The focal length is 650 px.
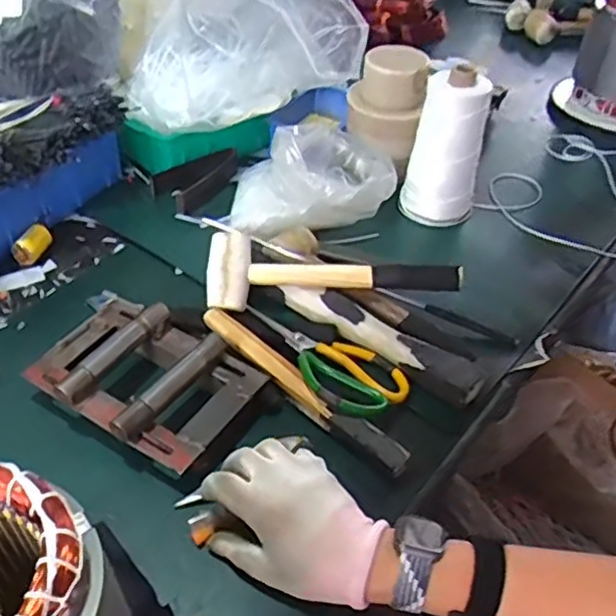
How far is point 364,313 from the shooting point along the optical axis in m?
0.675

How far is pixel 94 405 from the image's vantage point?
0.563 metres

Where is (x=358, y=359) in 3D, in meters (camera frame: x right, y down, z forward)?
(0.050, 0.053, 0.648)

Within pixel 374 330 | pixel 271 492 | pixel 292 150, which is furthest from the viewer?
pixel 292 150

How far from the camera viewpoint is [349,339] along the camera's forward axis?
0.674 metres

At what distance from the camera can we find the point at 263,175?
0.857 metres

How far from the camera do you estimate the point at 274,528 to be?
17.78 inches

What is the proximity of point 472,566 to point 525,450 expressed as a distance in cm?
76.2

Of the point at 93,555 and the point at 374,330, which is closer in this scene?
the point at 93,555

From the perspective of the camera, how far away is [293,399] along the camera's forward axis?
2.004 feet

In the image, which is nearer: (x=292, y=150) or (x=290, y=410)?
(x=290, y=410)

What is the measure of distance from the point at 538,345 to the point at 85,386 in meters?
0.468

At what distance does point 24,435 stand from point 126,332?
0.135m

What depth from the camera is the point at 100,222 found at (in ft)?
2.773

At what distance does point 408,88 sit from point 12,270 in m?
0.540

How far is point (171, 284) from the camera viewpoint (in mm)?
752

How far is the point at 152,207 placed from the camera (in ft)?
2.872

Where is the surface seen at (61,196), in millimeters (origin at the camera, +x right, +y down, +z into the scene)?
(-311, -139, 828)

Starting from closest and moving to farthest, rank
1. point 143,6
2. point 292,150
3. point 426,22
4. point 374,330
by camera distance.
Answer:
point 374,330
point 292,150
point 143,6
point 426,22

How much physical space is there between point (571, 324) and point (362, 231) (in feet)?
1.846

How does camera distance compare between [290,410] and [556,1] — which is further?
[556,1]

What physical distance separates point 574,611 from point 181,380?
1.177ft

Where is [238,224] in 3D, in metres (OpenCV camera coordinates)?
(-0.089, -0.103, 0.835)
